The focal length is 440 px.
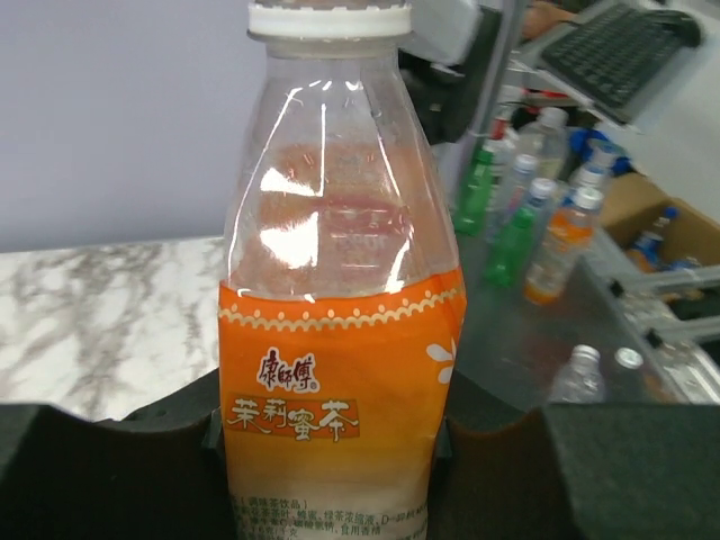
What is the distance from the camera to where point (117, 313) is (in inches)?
27.20

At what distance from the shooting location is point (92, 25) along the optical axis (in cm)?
57.9

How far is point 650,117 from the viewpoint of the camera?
1.783 feet

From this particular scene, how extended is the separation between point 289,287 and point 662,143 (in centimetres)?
279.3

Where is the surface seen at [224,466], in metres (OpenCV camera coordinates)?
(-0.023, 0.032, 0.073)

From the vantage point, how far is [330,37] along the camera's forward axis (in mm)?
72

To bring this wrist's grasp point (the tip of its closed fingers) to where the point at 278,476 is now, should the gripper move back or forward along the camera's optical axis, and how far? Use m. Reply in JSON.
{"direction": "back", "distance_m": 0.072}

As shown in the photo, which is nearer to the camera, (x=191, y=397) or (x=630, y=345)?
(x=191, y=397)

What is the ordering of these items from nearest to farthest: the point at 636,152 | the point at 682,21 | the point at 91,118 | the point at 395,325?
the point at 395,325
the point at 91,118
the point at 682,21
the point at 636,152

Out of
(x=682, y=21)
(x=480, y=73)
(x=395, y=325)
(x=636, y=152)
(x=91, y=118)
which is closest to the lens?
(x=395, y=325)

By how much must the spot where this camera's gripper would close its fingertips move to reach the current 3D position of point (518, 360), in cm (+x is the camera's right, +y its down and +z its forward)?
(24.9, 11.5, 54.1)

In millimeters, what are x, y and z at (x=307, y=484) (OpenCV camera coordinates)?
(-10, 37, 79)

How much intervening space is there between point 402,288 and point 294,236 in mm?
20

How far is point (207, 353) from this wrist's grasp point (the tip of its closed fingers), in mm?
564

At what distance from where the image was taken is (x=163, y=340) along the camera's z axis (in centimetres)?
66.6

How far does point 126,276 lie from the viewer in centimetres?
74.5

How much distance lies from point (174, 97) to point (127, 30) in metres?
0.10

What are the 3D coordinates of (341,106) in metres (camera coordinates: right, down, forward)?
(-0.004, -0.029, 0.076)

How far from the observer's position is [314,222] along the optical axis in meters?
0.07

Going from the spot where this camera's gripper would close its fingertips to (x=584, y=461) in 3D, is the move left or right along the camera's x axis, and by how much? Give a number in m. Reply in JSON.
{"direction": "right", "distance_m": 0.023}

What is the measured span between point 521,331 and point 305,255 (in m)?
0.72

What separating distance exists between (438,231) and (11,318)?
2.659 ft

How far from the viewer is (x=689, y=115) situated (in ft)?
6.93

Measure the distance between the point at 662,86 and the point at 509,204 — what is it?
277 mm

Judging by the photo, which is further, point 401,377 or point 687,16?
point 687,16

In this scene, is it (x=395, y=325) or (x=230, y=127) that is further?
(x=230, y=127)

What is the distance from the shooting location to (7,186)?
71.6 cm
